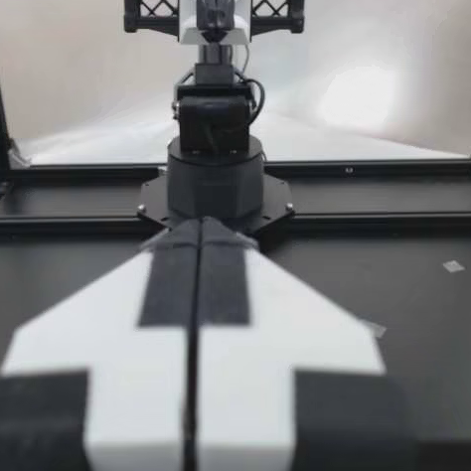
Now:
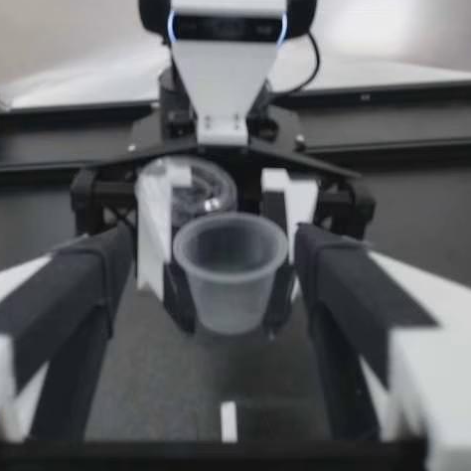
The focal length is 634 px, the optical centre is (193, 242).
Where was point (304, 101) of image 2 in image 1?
[294, 171]
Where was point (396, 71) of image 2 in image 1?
[378, 147]
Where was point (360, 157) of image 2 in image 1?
[342, 225]
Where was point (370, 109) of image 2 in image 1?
[353, 182]
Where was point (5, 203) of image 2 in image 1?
[25, 252]
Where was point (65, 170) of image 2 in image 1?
[81, 223]
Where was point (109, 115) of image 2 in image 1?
[119, 176]
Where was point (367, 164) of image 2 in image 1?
[348, 231]
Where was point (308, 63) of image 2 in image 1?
[299, 137]
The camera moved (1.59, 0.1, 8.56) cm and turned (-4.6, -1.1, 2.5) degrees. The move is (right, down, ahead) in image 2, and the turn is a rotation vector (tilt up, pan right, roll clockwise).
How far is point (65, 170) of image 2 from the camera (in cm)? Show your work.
Match in image 1: (81, 223)
Lens distortion: small
Corrected for the turn = (81, 223) rotated by (4.6, 1.1, -2.5) degrees = (91, 177)
Parallax in x = 91 - 65 = 26 px
Pixels from centre = 91 - 193 = -102 px
Depth = (focal length × move right - pixels from centre × move ahead) / parallax = (634 × 1.59 - (-102) × 8.56) / 26 = (1008.06 - (-873.12)) / 26 = 1881.18 / 26 = 72.4 cm
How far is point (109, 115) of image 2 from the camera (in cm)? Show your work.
Match in image 1: (119, 176)
Lens distortion: small
Corrected for the turn = (119, 176) rotated by (4.6, 1.1, -2.5) degrees = (127, 127)
Parallax in x = 127 - 109 = 18 px
Pixels from centre = 127 - 193 = -66 px
Depth = (focal length × move right - pixels from centre × move ahead) / parallax = (634 × 1.59 - (-66) × 8.56) / 18 = (1008.06 - (-564.96)) / 18 = 1573.02 / 18 = 87.4 cm
